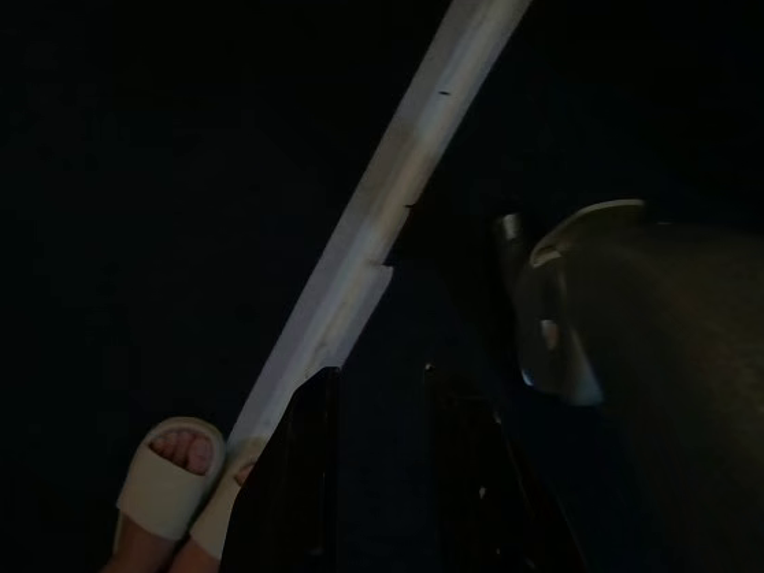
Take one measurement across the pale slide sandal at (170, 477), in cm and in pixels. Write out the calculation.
True span ≈ 14.5 cm
Edge pixels: (145, 529), (199, 420)
Span in pixels = sqrt((199 - 145)^2 + (529 - 420)^2) = 122 px
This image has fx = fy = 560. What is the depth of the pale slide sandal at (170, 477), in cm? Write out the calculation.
Distance from the camera = focal length * true span / span in pixels = 560 * 14.5 / 122 = 66.6 cm
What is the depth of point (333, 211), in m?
0.607
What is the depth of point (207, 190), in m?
0.621
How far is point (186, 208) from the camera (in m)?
0.628
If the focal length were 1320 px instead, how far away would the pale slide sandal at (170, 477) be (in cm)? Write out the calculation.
Distance from the camera = focal length * true span / span in pixels = 1320 * 14.5 / 122 = 156.9 cm
